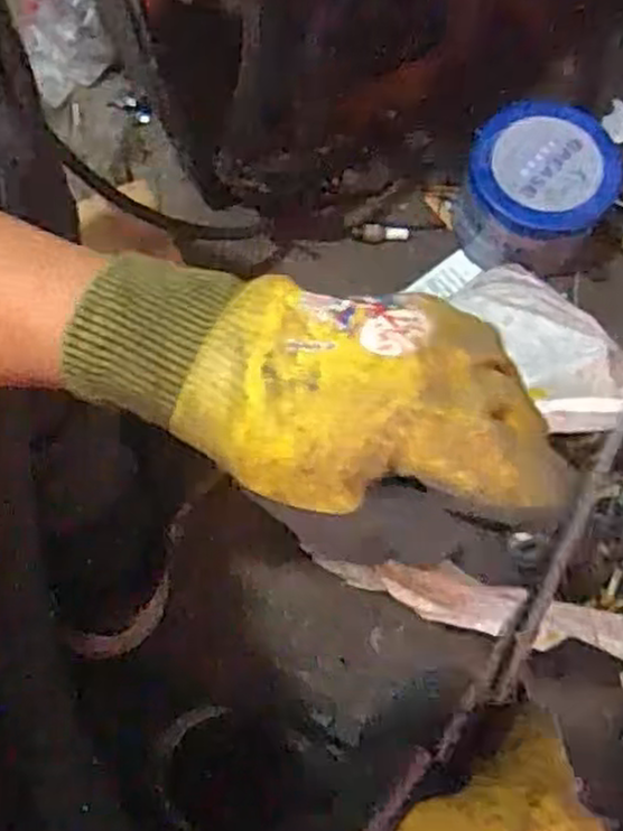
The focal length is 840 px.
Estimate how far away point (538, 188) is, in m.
0.696
